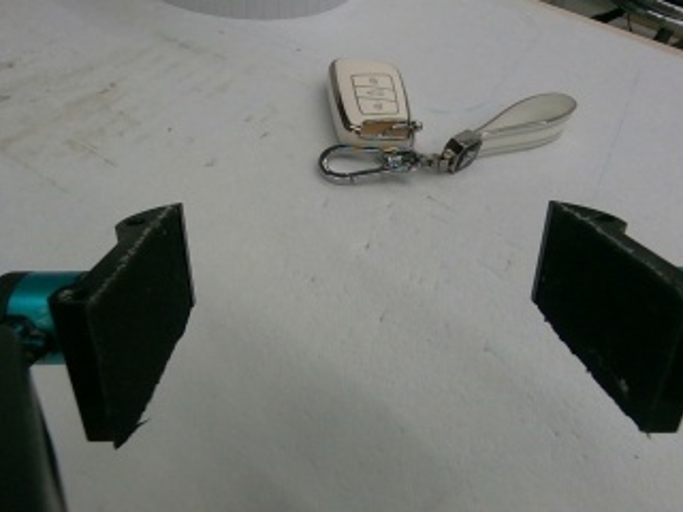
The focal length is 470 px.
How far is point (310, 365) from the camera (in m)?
0.150
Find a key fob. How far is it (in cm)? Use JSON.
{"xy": [368, 101], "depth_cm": 22.3}
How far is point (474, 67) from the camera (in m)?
0.290
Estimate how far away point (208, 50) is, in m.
0.268
